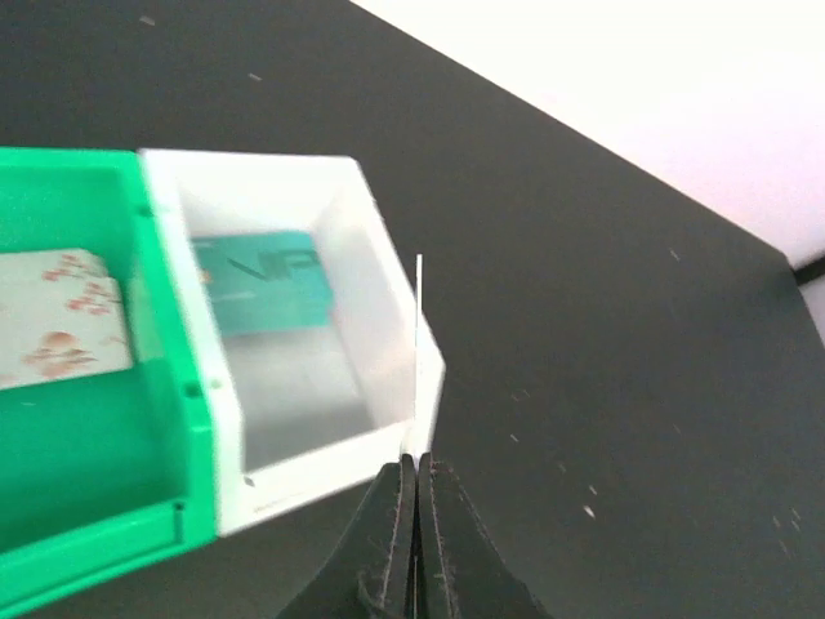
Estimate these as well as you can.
Which of the green tray at (107, 467) and the small white plastic bin at (319, 405) is at the front, depth-wise?
green tray
Could you work out the distance between the green tray at (107, 467) and the small white plastic bin at (319, 405) (inches)?
4.4
How long does the small white plastic bin at (319, 405) measure from end to end (inches)?
7.2
